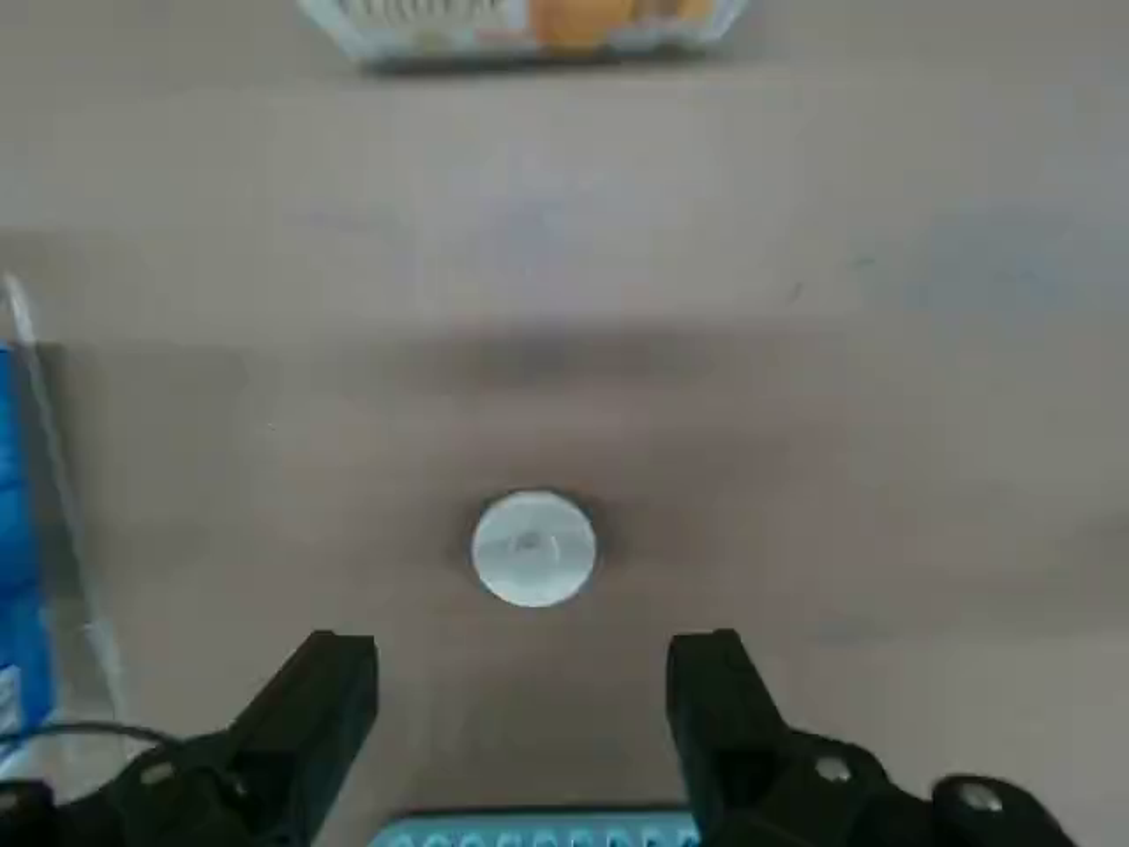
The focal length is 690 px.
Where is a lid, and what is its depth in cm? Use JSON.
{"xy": [531, 549], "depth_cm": 34.4}
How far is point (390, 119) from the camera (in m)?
0.299
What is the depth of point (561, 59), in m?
0.293
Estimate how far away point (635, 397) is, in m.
0.331
